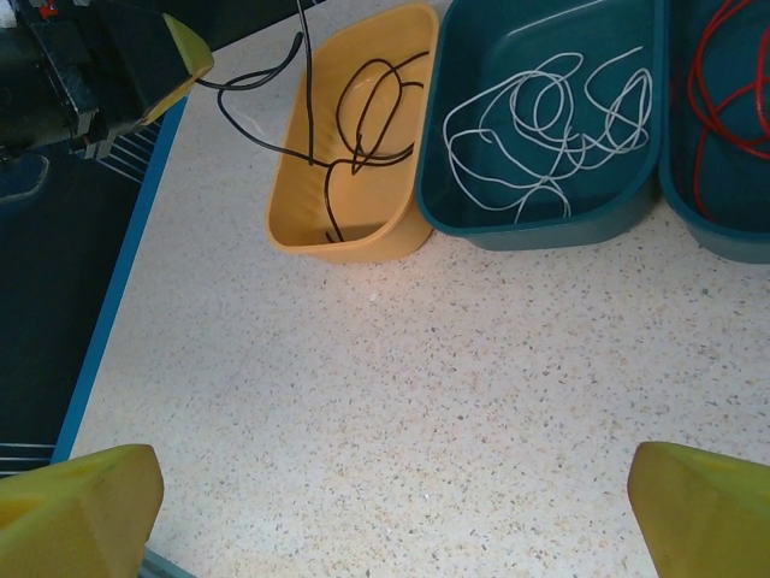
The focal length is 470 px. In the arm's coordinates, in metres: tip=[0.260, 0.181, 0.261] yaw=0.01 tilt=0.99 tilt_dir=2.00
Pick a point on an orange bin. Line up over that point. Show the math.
Orange bin: pixel (386, 199)
Spot straight below the gripper: (609, 487)
Error right in the picture ≈ -0.150 m
Error up in the picture ≈ 0.261 m
Picture right, in the arm's axes = (cos(yaw), sin(yaw)) = (cos(0.01), sin(0.01)) = (1.000, 0.010)
Picture up, in the arm's axes = (-sin(yaw), cos(yaw)) = (-0.010, 1.000)
Move = error right * picture right + error up * picture up = -0.150 * (1.000, 0.010) + 0.261 * (-0.010, 1.000) = (-0.153, 0.260) m
Target = tip + move = (0.260, 0.181) + (-0.153, 0.260) = (0.107, 0.441) m
Length of the move = sqrt((-0.153)^2 + 0.260^2) = 0.302 m
Lined up before the move (within 0.02 m)? 0.302 >= 0.02, so no
